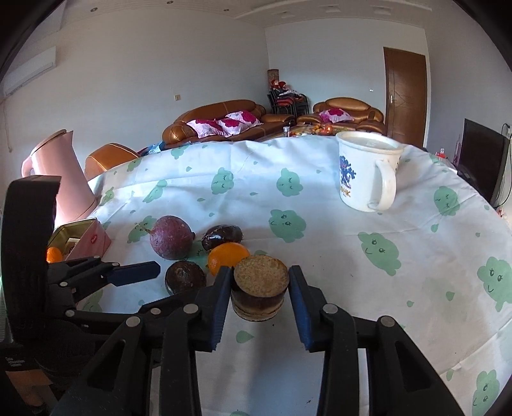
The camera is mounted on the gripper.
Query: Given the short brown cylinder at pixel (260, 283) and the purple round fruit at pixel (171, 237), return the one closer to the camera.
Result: The short brown cylinder
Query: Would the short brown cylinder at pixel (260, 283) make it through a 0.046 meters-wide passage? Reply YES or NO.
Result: YES
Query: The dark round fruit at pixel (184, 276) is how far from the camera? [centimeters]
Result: 16.3 centimeters
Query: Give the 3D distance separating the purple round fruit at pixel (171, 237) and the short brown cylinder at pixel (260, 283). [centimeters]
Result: 11.9 centimeters
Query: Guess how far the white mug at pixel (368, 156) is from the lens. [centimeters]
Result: 19.8 centimeters
